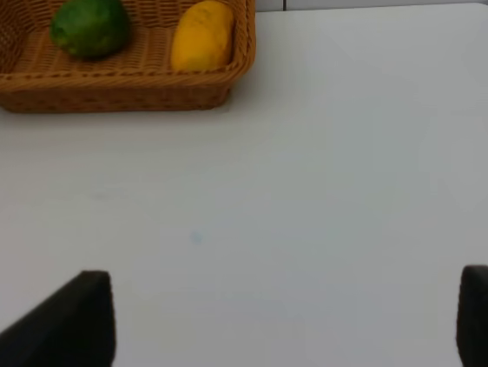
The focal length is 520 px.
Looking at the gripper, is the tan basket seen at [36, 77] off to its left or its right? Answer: Left
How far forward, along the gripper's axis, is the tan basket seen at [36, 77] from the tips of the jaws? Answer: 37.7 centimeters
